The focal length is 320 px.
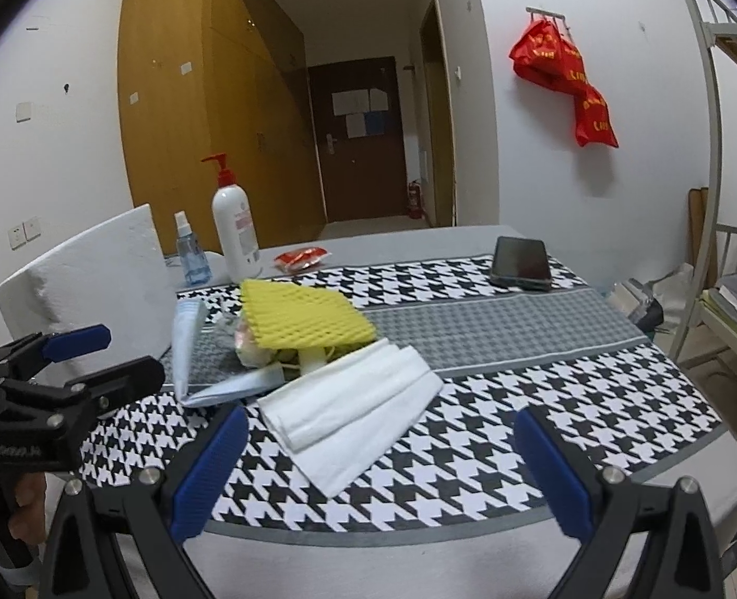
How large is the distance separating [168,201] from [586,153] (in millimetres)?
2063

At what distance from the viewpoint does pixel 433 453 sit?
17.4 cm

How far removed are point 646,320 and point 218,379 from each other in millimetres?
1649

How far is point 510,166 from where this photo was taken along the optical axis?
117.6 cm

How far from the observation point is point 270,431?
0.201 m

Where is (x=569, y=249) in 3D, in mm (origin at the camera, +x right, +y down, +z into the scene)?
(967, -255, 1319)

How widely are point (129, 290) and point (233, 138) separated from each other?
1.595 meters

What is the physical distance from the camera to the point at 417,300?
1.136ft

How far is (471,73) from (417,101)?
195.6cm

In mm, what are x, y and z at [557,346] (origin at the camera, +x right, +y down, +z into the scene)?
(164, 39, 241)

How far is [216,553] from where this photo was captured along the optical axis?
119 millimetres

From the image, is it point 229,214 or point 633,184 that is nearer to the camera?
point 229,214

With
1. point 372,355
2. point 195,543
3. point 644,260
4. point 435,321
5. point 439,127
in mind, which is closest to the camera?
point 195,543

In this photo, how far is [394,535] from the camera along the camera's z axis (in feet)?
0.423

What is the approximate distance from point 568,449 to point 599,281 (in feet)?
5.780

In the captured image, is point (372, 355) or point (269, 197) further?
point (269, 197)

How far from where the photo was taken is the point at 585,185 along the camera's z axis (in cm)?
116.8

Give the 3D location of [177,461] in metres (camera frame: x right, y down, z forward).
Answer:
(-0.055, 0.045, 0.070)

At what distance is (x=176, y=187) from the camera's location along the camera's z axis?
4.452 feet

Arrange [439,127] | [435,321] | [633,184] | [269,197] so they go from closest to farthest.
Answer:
[435,321], [633,184], [269,197], [439,127]

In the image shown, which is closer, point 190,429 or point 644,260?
point 190,429

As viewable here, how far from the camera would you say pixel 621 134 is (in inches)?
40.27

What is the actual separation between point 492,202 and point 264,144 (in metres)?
1.567
